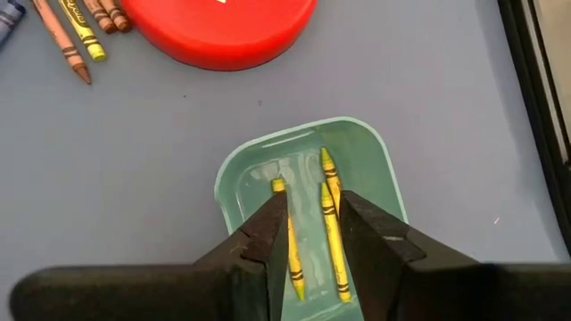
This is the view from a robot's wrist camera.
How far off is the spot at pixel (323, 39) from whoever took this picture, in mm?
230mm
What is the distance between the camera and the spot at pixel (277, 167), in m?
0.214m
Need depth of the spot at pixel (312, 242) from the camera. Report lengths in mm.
217mm
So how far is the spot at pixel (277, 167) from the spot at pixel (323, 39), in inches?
4.2in
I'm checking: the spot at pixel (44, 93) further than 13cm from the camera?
yes
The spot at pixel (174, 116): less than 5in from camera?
no
